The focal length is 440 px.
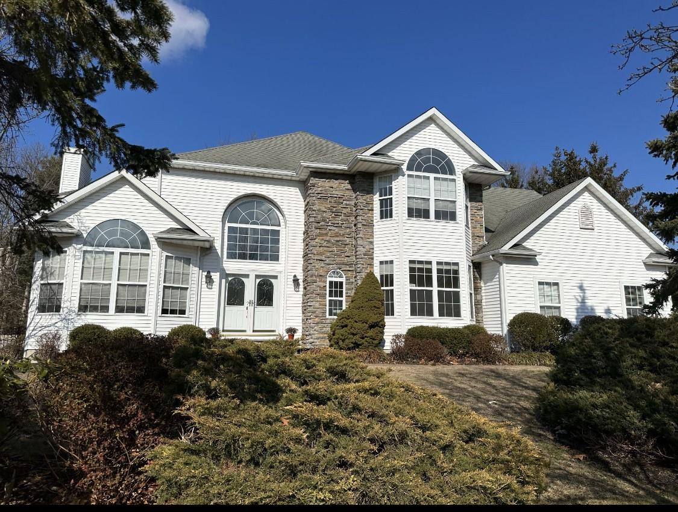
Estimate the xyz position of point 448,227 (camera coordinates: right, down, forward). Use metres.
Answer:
(3.87, -1.00, 15.52)

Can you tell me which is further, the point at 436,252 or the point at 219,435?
the point at 436,252

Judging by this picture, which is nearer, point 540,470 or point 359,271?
point 540,470

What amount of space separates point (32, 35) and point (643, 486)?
762 cm

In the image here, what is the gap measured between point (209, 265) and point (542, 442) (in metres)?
12.1

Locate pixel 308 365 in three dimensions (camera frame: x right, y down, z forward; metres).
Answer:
(-0.42, 1.49, 6.00)

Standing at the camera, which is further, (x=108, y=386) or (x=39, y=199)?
(x=39, y=199)

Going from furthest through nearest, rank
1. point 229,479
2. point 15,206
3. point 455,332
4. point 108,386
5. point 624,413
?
point 455,332 > point 15,206 > point 624,413 > point 108,386 > point 229,479

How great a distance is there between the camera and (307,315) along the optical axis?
15227mm

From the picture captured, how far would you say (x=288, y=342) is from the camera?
6.93 meters

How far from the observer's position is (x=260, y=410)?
4.55m

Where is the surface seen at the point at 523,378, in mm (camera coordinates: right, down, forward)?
(4028, 2672, 9617)

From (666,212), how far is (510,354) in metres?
5.87

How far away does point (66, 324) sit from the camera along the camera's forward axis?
500 inches

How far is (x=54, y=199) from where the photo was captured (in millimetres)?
6141

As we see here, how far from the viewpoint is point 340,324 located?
14.1 meters

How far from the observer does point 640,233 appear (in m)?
16.9

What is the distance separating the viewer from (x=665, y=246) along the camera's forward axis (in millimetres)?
17188

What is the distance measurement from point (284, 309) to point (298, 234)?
9.37ft

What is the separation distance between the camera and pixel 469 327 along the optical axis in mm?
14305

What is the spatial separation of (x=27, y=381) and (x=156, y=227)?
982cm

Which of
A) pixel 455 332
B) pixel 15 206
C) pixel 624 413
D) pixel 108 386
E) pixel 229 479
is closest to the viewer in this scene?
pixel 229 479

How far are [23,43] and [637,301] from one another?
19338 millimetres
